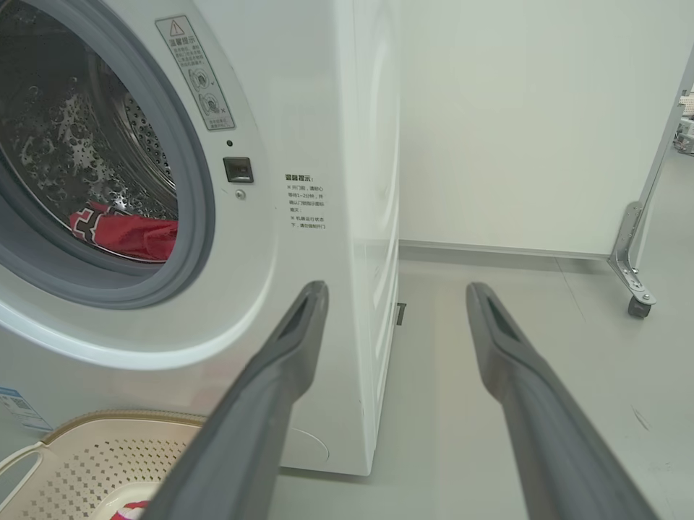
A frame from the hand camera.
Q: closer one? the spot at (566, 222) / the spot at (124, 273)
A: The spot at (124, 273)
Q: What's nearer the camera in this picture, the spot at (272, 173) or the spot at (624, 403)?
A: The spot at (272, 173)
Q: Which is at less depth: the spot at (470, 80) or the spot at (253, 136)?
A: The spot at (253, 136)
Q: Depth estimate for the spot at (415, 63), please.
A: 77.1 centimetres
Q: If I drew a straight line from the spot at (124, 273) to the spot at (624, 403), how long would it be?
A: 80.4 centimetres
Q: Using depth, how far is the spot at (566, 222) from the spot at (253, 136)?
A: 84.1 centimetres
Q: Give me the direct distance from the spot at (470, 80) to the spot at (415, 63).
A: 12.5 centimetres
